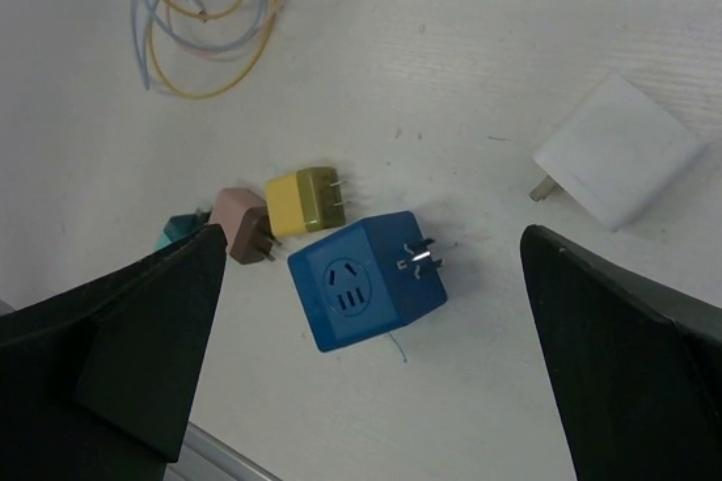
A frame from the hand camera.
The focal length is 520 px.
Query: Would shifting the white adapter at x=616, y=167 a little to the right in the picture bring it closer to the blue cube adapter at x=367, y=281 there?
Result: No
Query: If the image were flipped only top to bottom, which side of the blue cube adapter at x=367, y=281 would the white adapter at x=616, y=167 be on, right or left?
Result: Right
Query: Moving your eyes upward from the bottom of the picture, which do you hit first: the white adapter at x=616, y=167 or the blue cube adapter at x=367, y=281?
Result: The blue cube adapter
